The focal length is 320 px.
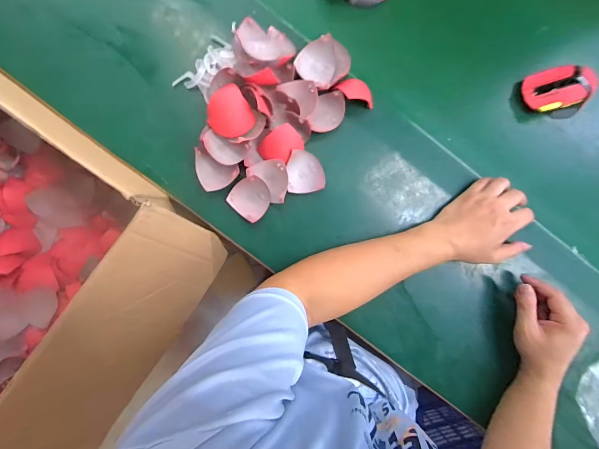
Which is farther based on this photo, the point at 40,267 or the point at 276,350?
the point at 40,267

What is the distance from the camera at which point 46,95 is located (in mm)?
423

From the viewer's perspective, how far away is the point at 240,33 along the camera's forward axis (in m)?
0.425

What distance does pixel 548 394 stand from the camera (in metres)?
0.428

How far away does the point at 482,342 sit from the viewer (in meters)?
0.466

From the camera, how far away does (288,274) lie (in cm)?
42.0

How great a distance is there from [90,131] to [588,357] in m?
0.797

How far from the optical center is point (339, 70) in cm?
43.6

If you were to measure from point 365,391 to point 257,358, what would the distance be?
20.0cm

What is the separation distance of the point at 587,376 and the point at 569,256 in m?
0.181

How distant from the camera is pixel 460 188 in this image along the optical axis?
1.550ft

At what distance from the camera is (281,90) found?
1.423 ft

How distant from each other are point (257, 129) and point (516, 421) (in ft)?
1.822

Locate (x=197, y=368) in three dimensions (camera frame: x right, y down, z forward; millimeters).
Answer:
(-84, 118, 257)

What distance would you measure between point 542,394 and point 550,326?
9.7 cm

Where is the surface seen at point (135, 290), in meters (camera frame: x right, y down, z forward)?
(-0.207, 0.083, 0.398)

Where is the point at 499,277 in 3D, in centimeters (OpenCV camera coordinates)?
(30.7, 8.2, 48.3)

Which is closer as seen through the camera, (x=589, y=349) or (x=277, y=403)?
(x=277, y=403)

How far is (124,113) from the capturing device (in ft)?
1.433

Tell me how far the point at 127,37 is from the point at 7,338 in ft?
1.492

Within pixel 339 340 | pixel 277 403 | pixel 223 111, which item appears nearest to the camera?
pixel 277 403

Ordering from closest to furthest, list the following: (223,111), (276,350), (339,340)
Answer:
(276,350), (223,111), (339,340)

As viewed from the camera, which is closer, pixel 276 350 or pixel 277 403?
pixel 277 403
